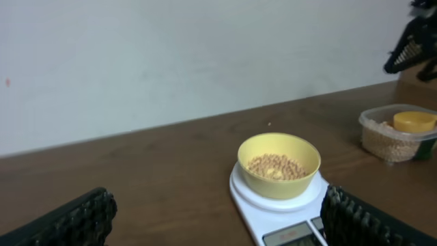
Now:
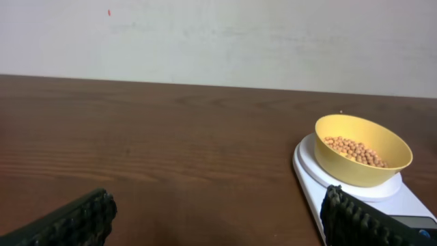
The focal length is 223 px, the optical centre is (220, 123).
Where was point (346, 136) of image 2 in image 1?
[271, 151]
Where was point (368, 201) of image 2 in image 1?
[296, 211]
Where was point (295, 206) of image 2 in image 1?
[238, 236]
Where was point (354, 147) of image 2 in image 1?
[278, 161]
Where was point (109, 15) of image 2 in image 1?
[8, 85]
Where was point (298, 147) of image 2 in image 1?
[231, 175]
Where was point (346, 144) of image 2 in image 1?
[272, 160]
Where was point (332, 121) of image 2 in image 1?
[254, 142]
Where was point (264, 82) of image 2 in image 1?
[196, 113]
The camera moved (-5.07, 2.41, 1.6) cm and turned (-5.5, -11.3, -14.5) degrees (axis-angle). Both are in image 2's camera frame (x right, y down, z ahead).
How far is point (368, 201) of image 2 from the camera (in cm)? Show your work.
Match in image 1: (296, 211)
Lens distortion: small
Corrected for the turn = (296, 211) rotated by (5.5, 11.3, 14.5) degrees = (321, 215)
Disparity in x = 321 - 368 = -47 px
Pixels from centre = 321 - 220 = 101 px
Depth = (focal length * move right - pixels from centre * move ahead) / disparity = (223 * (-5.07) - 101 * 1.6) / (-47) = (-1130.61 - 161.6) / (-47) = -1292.21 / (-47) = 27.5 cm
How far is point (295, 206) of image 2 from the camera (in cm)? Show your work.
Match in image 1: (238, 236)
Lens distortion: small
Corrected for the turn = (238, 236) rotated by (5.5, 11.3, 14.5) degrees = (255, 219)
Disparity in x = 255 - 295 = -40 px
Pixels from centre = 255 - 220 = 35 px
Depth = (focal length * move right - pixels from centre * move ahead) / disparity = (223 * (-5.07) - 35 * 1.6) / (-40) = (-1130.61 - 56) / (-40) = -1186.61 / (-40) = 29.7 cm
